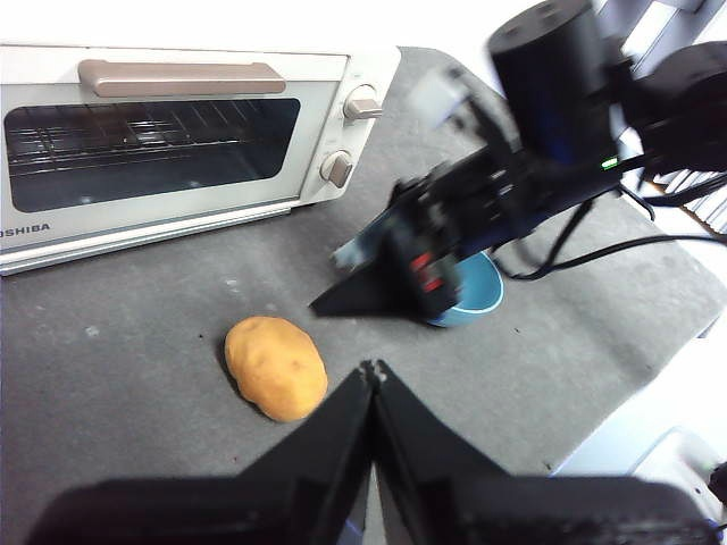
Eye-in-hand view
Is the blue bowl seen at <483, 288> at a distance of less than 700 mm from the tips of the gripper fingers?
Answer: yes
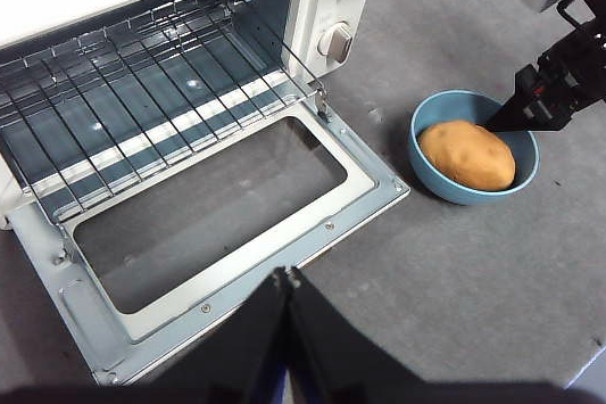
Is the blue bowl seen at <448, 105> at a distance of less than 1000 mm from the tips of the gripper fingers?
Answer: yes
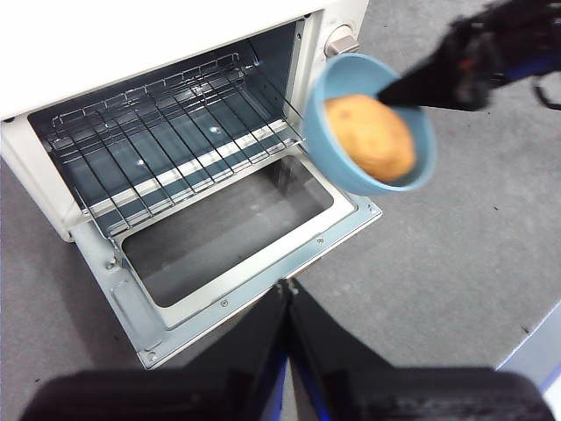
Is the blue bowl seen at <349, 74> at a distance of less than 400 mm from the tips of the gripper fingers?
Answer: yes
